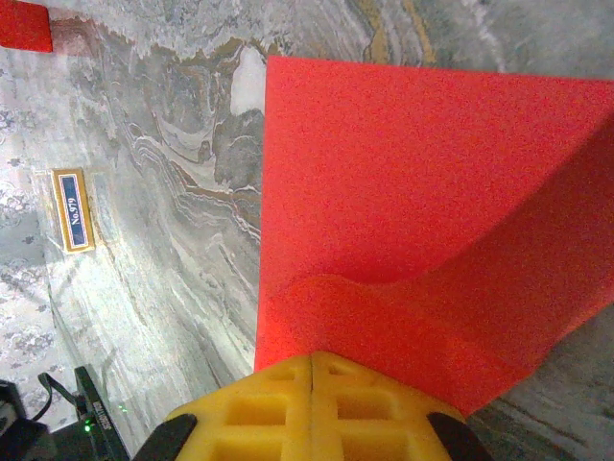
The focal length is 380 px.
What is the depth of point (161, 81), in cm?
13.9
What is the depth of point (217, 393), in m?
0.07
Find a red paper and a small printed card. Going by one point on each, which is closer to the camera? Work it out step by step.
Red paper: pixel (459, 187), depth ≈ 6.0 cm
Small printed card: pixel (69, 182), depth ≈ 26.0 cm
Compare the depths: 6.0 < 26.0
Answer: red paper
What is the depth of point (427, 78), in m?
0.06
